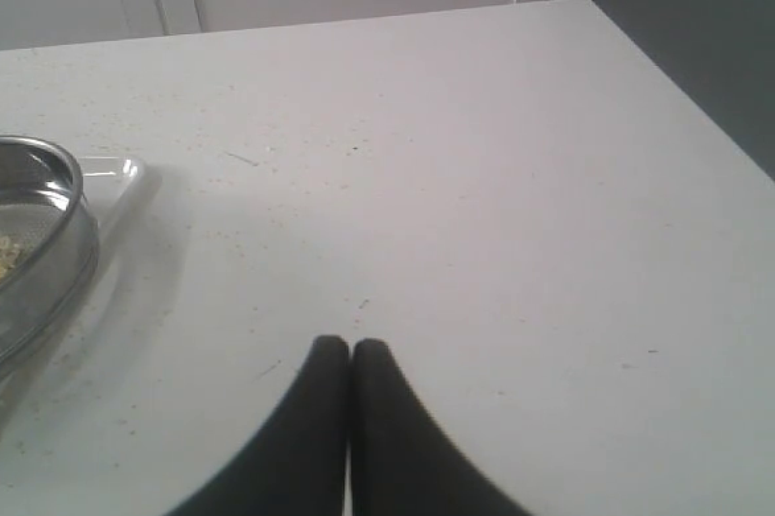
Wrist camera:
Question: How far do the fingertips need to slide left or right to match up with the white tray near column 112, row 177 in cm?
Answer: 17 left

Question: how far till the fingertips are even with the white tray near column 112, row 177
(in cm) Leave out the unit.
Answer: 35

